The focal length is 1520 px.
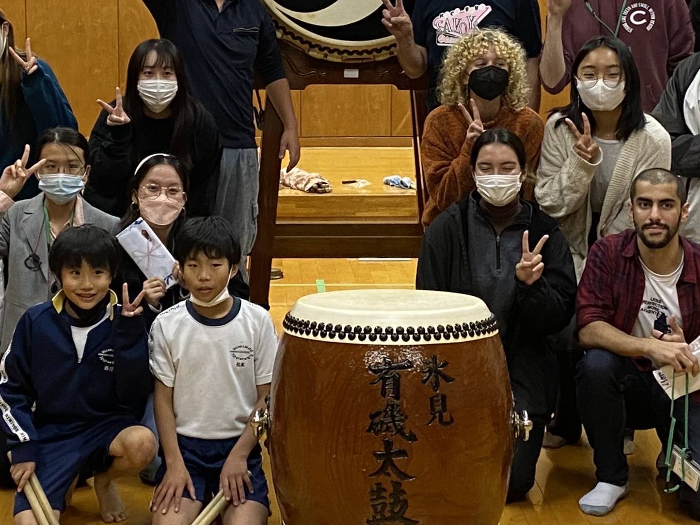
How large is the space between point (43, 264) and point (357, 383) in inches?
54.4

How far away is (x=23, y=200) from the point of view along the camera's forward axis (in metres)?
4.29

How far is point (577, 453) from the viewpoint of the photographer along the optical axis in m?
4.58

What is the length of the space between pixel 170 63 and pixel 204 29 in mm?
395

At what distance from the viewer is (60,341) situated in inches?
151

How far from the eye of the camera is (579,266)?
441 centimetres

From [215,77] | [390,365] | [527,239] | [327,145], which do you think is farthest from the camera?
[327,145]

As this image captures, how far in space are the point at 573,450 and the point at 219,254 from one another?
1.48m

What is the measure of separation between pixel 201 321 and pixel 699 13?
5.72ft

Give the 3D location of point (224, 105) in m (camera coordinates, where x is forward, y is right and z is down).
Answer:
(4.64, -0.39, -0.48)

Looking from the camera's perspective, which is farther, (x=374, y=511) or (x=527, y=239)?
(x=527, y=239)

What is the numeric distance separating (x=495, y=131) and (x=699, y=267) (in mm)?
637

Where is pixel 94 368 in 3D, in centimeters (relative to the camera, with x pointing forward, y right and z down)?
(384, -65, 27)

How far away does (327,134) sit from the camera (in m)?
9.29

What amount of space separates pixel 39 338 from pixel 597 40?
5.60 feet

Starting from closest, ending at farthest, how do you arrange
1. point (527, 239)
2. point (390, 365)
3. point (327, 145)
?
point (390, 365) < point (527, 239) < point (327, 145)

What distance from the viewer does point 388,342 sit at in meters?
3.20

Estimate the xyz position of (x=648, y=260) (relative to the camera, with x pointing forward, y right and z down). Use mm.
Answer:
(4049, 780, -8)

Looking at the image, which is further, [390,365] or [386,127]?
[386,127]

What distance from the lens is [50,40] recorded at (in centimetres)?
896

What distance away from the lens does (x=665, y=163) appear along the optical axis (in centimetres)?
430

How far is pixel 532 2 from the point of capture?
472 centimetres

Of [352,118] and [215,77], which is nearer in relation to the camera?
[215,77]
